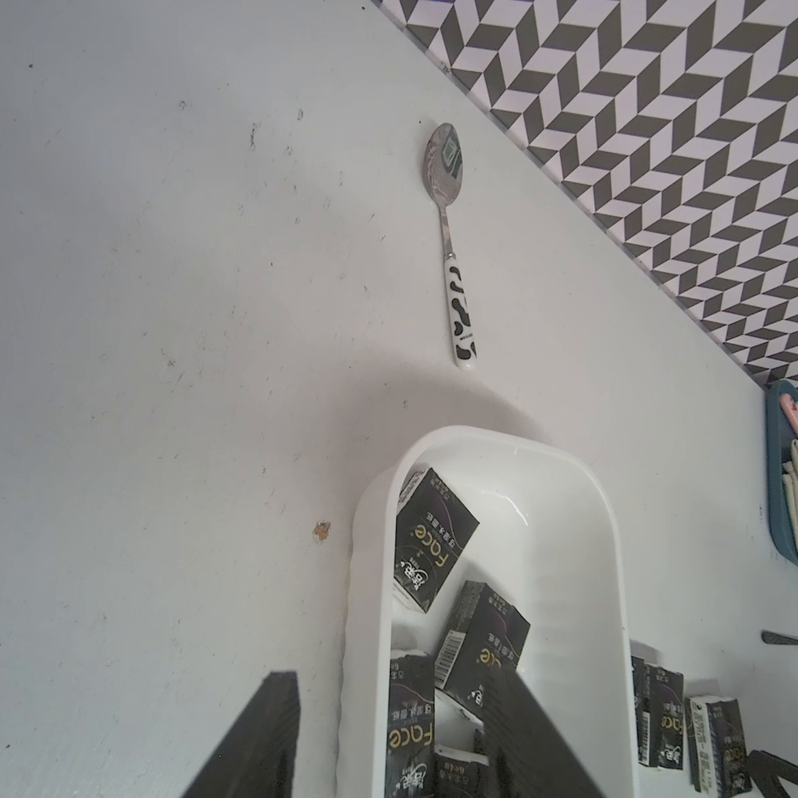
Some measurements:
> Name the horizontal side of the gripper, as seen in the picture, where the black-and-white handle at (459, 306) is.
right
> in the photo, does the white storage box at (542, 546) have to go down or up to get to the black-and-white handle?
up
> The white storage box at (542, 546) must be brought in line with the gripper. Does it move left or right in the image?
left
